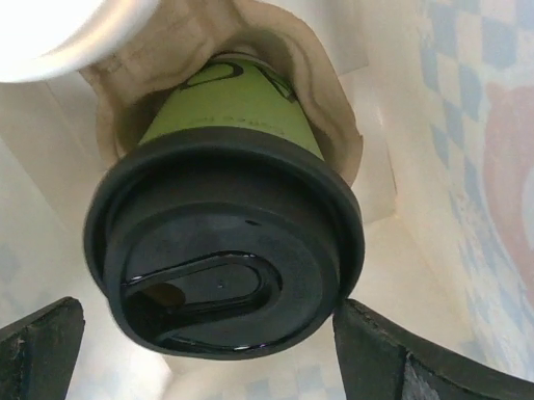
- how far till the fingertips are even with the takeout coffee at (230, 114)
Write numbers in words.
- Four centimetres.
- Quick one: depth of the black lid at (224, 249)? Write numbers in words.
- Twelve centimetres.
